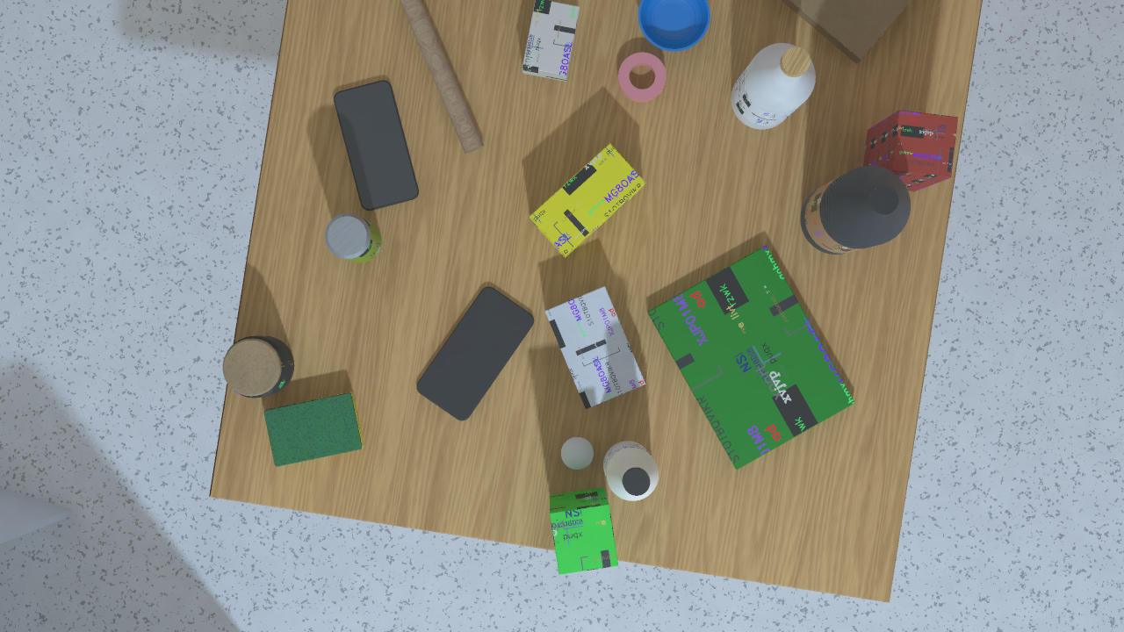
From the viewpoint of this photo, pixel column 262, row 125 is 3.07 meters away.
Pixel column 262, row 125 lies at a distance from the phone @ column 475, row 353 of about 1.12 meters.
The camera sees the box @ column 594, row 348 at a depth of 2.05 meters.
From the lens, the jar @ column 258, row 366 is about 2.02 meters away.
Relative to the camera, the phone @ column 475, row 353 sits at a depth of 2.11 meters.
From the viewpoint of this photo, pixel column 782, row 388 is 2.10 meters away.
